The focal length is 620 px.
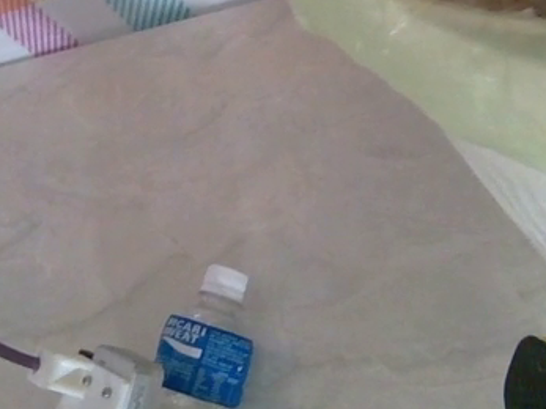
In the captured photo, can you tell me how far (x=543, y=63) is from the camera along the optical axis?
134mm

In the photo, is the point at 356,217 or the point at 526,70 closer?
the point at 526,70

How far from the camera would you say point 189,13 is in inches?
25.67

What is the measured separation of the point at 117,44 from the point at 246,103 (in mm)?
223

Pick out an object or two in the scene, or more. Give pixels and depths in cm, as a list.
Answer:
- blue-labelled bottle (205, 356): 41.3 cm

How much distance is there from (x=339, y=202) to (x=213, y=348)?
0.14 meters

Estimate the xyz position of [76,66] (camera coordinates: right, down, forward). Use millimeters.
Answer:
(-237, -166, 713)

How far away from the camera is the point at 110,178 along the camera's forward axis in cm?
60.4

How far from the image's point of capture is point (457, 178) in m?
0.44

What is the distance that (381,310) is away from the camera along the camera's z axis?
0.43 meters

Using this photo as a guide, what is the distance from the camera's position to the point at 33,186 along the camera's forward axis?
2.165 feet

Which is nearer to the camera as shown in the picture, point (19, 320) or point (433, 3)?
point (433, 3)

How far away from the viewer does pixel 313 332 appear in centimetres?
44.5

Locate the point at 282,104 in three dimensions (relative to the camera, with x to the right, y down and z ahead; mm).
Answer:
(8, -87, 537)

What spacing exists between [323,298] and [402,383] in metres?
0.08

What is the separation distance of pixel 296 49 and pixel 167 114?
0.470 feet

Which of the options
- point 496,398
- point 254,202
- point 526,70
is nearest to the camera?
point 526,70

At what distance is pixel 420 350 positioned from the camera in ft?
1.34
